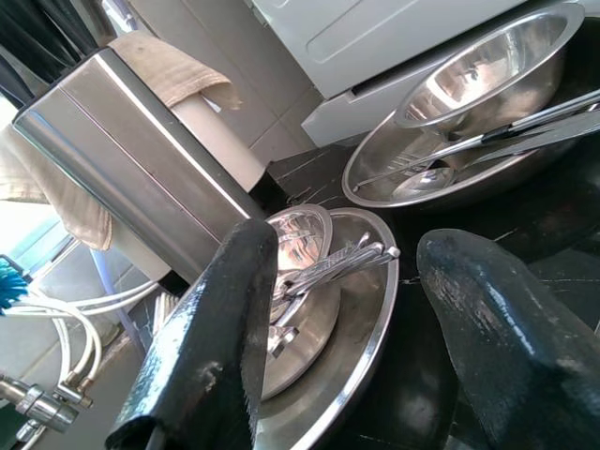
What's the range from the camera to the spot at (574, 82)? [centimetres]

22.3

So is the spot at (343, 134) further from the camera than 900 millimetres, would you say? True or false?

false

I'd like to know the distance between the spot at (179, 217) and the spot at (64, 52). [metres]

0.180

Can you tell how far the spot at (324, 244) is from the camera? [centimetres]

19.9

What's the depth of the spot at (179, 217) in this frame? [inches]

13.8

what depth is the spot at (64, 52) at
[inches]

13.3

